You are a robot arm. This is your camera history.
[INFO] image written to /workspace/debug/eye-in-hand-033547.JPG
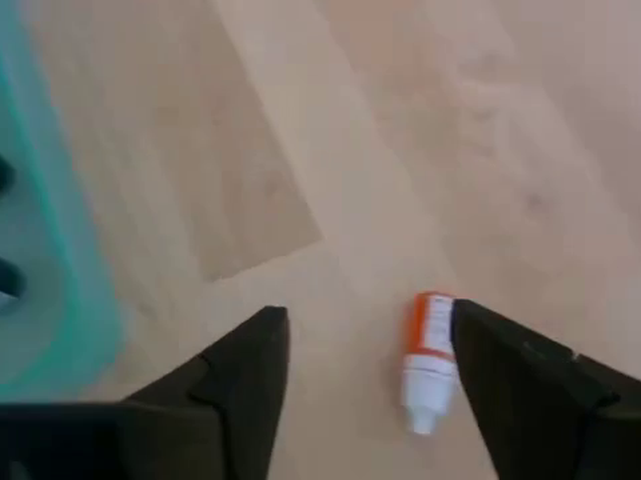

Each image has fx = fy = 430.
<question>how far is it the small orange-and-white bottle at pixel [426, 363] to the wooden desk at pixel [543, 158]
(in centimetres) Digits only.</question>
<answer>11.2</answer>
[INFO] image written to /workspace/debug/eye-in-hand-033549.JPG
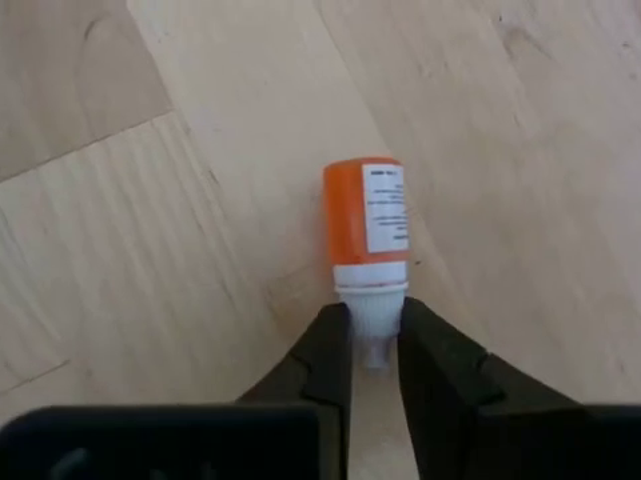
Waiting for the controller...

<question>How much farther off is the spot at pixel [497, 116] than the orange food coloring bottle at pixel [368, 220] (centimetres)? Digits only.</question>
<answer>3.0</answer>
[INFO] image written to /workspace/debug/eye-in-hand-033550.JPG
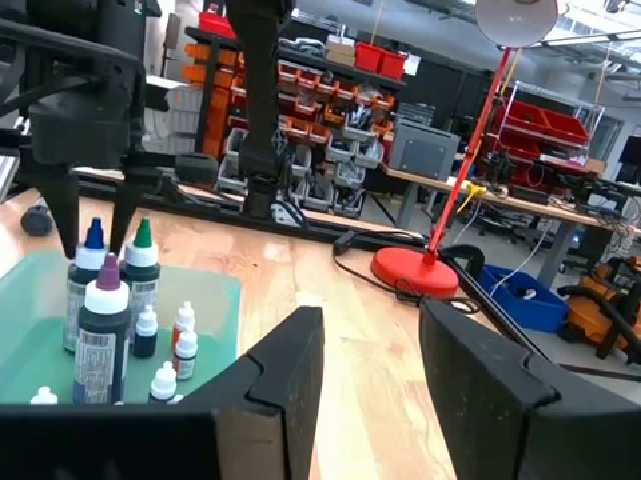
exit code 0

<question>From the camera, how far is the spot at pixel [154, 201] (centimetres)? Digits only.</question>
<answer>71.2</answer>
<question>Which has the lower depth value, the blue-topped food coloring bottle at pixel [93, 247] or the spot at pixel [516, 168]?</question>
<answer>blue-topped food coloring bottle at pixel [93, 247]</answer>
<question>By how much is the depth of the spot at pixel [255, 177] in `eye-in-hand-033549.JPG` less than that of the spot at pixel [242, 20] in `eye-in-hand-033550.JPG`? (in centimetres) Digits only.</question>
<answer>43.7</answer>
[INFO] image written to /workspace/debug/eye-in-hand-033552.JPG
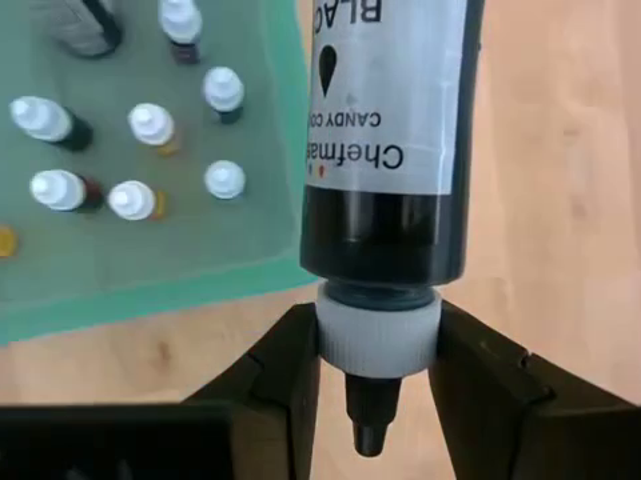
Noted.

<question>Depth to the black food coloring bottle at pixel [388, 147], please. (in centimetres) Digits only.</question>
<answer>7.8</answer>
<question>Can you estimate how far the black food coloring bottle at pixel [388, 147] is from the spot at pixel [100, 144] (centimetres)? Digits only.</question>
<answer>19.2</answer>
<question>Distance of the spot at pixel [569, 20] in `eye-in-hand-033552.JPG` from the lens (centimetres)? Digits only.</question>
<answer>26.0</answer>
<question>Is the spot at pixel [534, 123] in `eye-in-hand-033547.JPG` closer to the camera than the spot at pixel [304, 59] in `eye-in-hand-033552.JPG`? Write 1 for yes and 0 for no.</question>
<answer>1</answer>
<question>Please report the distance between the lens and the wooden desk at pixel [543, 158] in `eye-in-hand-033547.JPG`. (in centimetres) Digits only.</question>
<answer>19.6</answer>
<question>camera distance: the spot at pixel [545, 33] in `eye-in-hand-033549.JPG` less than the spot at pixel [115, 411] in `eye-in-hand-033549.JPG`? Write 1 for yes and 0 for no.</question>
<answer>0</answer>
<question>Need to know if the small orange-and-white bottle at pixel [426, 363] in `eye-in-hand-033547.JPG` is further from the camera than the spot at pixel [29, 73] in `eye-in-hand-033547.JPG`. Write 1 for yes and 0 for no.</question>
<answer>0</answer>
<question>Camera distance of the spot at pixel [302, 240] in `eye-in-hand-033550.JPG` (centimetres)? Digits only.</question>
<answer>74.8</answer>
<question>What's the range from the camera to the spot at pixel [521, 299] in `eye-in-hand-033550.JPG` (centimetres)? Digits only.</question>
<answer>244.7</answer>
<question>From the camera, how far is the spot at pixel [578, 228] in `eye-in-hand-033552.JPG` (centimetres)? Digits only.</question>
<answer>26.1</answer>
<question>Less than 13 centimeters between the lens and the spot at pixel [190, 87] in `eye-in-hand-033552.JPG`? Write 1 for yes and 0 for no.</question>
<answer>0</answer>
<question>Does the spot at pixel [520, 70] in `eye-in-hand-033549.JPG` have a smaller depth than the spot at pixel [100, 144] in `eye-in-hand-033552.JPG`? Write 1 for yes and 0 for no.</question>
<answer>1</answer>
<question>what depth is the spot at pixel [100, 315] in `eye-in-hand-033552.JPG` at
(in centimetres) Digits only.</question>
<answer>22.2</answer>
